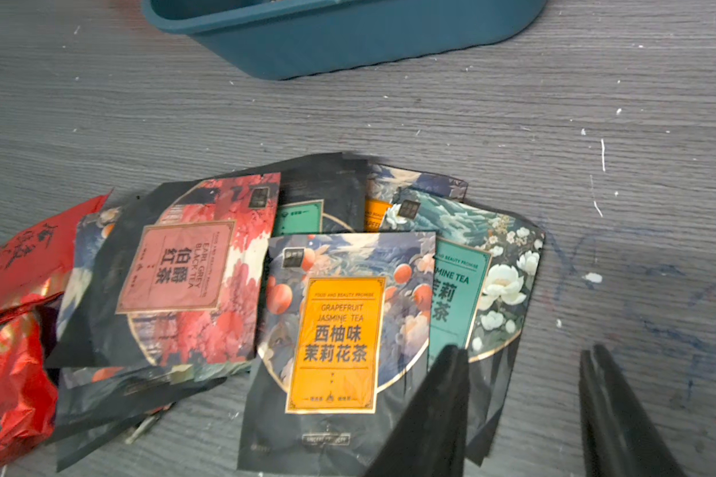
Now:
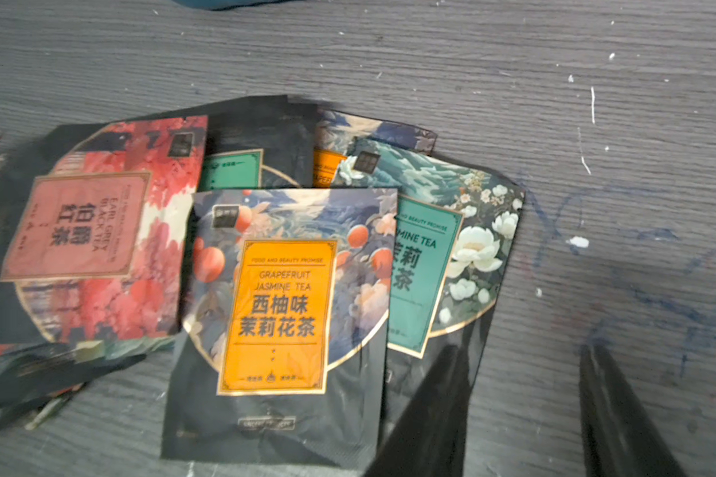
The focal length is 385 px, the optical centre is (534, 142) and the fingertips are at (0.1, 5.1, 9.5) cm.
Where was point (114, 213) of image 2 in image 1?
[206, 255]
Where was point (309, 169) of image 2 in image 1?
[361, 216]
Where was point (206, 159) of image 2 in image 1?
[278, 209]
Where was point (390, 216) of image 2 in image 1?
[429, 256]
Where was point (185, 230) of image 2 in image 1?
[261, 270]
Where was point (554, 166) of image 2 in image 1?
[570, 210]
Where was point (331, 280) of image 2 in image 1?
[380, 312]
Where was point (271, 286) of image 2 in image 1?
[330, 318]
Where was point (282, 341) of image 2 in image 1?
[340, 366]
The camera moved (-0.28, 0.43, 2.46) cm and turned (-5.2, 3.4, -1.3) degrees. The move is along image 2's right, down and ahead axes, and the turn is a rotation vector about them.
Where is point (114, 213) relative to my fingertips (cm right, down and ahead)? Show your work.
In image 1: (206, 255)
Lens distortion: small
Without the rotation = (206, 255) rotated by (5.2, -3.4, 1.3) degrees = (170, 215)
Parallax in x = 170 - 114 = 56 px
Pixels from centre = 170 - 534 = -364 px
Depth = (focal length * move right - pixels from centre * move ahead) / parallax = (385 * (-0.28) - (-364) * 2.46) / 56 = (-107.8 - (-895.44)) / 56 = 787.64 / 56 = 14.1 cm
Right of the camera: about -15.4 cm
Down from the camera: about 2.4 cm
Offset = (right, down, depth) - fingertips = (-15.4, 2.4, 14.1) - (0.1, 5.1, 9.5) = (-15.5, -2.7, 4.6) cm
If I closed now, would that point be between the fingertips? no
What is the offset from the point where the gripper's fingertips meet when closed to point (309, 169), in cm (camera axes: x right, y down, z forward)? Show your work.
In image 1: (361, 216)
Lens distortion: small
Without the rotation = (361, 216) rotated by (5.2, -3.4, 1.3) degrees = (334, 178)
Parallax in x = 334 - 309 = 25 px
Pixels from centre = 334 - 534 = -200 px
Depth = (focal length * move right - pixels from centre * move ahead) / parallax = (385 * (-0.28) - (-200) * 2.46) / 25 = (-107.8 - (-492)) / 25 = 384.2 / 25 = 15.4 cm
Right of the camera = (x - centre x) * depth / focal length = (309 - 534) * 15.4 / 385 = -9.0 cm
Down from the camera = (y - centre y) * depth / focal length = (169 - 142) * 15.4 / 385 = 1.1 cm
Offset = (right, down, depth) - fingertips = (-9.0, 1.1, 15.4) - (0.1, 5.1, 9.5) = (-9.1, -4.0, 5.9) cm
If I closed now, would that point be between the fingertips? no
